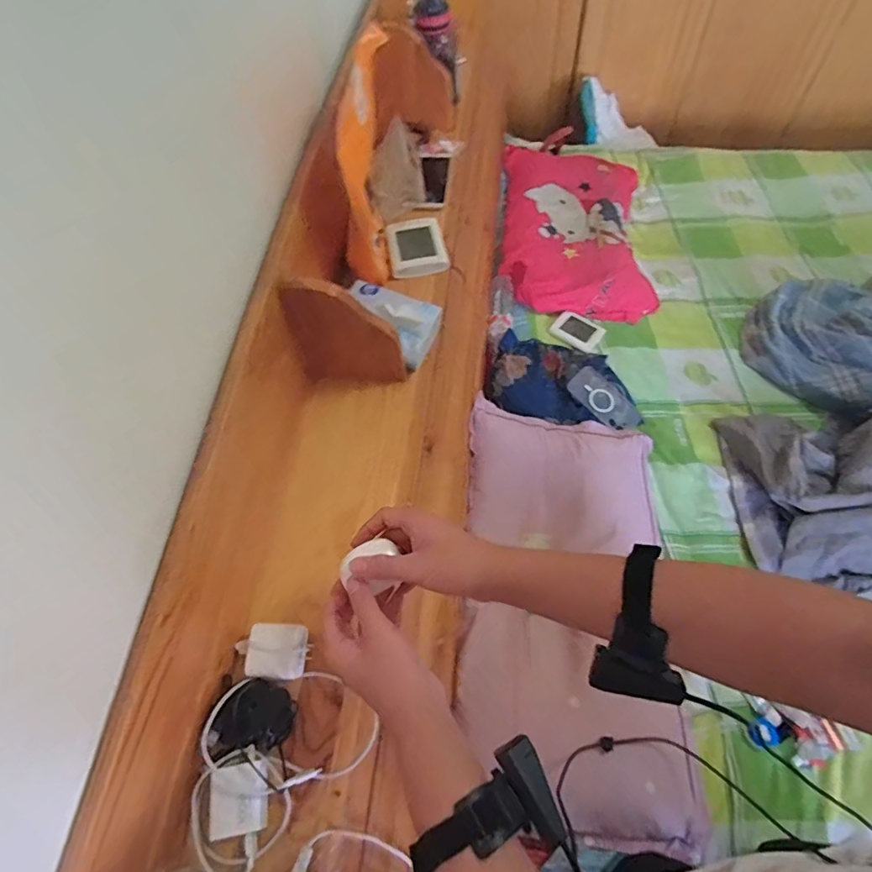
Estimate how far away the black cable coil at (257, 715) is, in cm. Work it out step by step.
Endpoints: (210, 724), (295, 723)
True span ≈ 8.6 cm
Apparent span = √((295 − 210)² + (724 − 723)²) = 85 px
Focal length ≈ 520 px
Depth = focal length × true span / apparent span = 520 × 8.6 / 85 = 52.6 cm
